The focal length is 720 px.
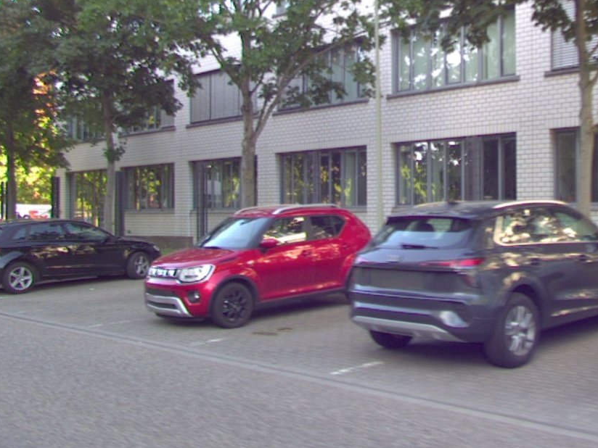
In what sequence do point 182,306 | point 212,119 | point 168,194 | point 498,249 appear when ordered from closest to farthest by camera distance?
point 498,249, point 182,306, point 212,119, point 168,194

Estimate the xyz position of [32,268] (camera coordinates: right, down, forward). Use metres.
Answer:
(-5.33, 0.88, 15.56)

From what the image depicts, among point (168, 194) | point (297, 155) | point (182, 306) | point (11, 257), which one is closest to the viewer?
point (182, 306)

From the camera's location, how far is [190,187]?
102 feet

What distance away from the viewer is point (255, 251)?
10.2 meters

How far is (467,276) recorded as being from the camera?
642cm

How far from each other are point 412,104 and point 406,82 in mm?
1178

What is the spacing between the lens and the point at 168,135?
32.0 m

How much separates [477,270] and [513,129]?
13675 mm

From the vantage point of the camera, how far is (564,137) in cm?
1886

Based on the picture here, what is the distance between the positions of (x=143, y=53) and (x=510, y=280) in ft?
61.4

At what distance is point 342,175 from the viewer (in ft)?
80.4

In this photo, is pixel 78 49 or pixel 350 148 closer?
pixel 78 49

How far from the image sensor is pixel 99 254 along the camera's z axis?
1638 cm

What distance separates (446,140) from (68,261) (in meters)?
10.9

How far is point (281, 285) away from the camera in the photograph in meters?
10.4

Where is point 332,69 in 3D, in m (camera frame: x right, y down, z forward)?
(1.00, -4.34, 20.83)

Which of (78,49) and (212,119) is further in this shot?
(212,119)

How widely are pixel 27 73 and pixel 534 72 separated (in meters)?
14.4

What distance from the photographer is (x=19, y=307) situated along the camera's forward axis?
13092 mm

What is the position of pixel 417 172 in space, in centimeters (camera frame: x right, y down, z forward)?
(375, -158, 2240)

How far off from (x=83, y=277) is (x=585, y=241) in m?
11.6

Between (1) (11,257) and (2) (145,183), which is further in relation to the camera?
(2) (145,183)
